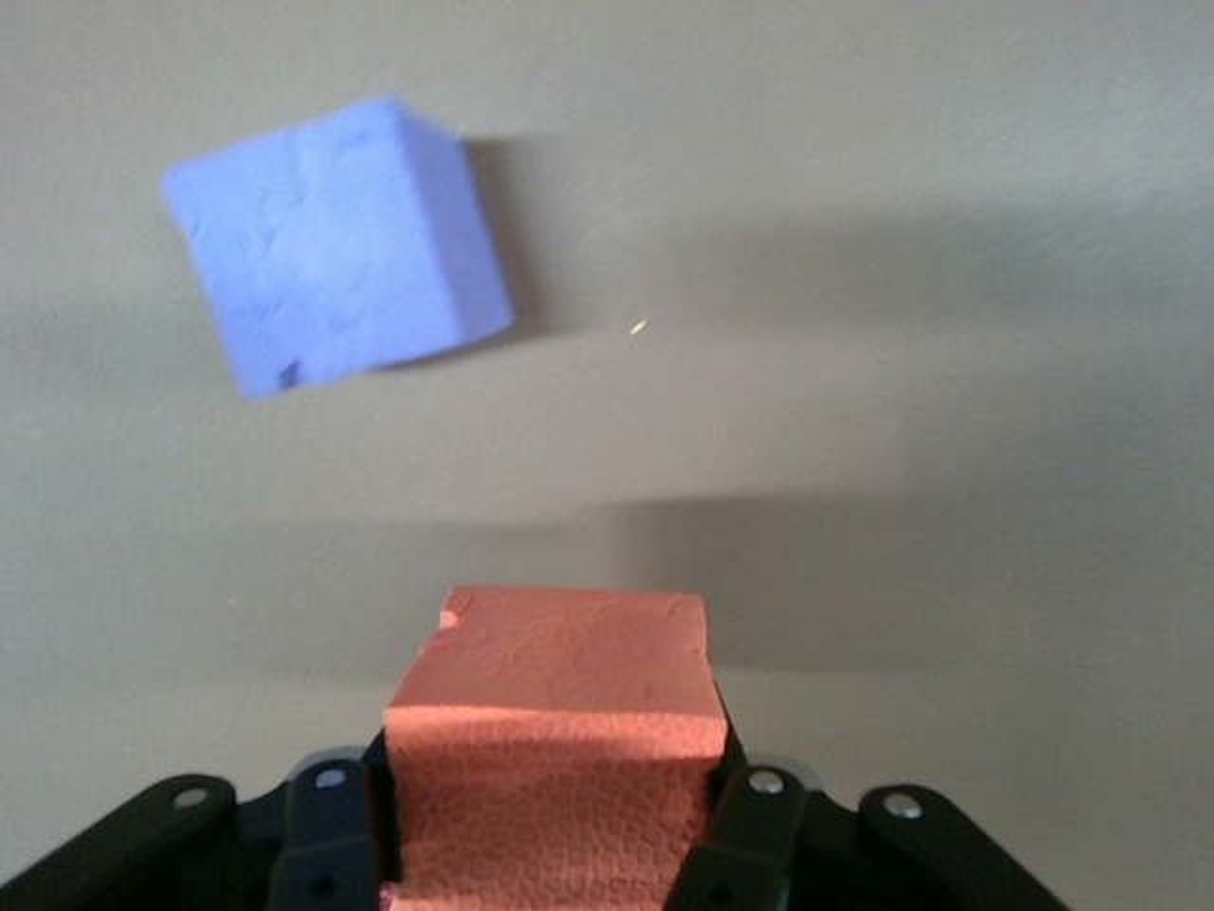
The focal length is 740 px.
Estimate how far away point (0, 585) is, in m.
0.282
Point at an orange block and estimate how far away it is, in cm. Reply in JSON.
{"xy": [556, 746], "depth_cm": 12.6}
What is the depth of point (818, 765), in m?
0.272
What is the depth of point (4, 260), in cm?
24.7
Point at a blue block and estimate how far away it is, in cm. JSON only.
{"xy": [338, 245], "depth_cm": 17.9}
